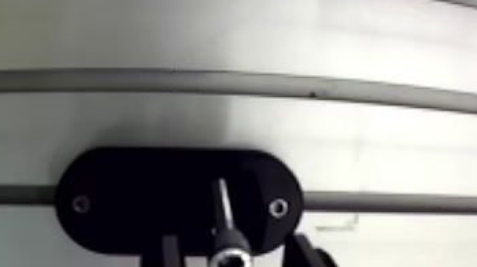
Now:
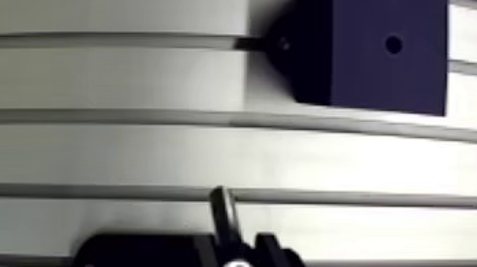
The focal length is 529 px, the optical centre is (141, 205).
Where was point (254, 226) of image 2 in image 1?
[337, 138]
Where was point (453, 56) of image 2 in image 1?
out of view
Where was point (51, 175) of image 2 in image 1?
[22, 56]
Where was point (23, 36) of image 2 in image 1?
out of view
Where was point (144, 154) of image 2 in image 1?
[170, 18]
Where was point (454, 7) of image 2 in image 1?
out of view
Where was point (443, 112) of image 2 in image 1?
out of view
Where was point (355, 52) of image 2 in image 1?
out of view
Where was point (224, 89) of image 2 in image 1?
out of view
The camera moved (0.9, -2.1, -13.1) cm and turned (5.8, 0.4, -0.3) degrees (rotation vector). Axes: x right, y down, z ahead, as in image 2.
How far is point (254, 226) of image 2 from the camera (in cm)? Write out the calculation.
Match in image 1: (337, 138)
Lens distortion: too large to triangulate
Estimated depth ≈ 35.0 cm
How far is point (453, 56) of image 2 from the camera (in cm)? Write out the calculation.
Match in image 1: out of view, so can't triangulate
Estimated depth ≈ 31.9 cm
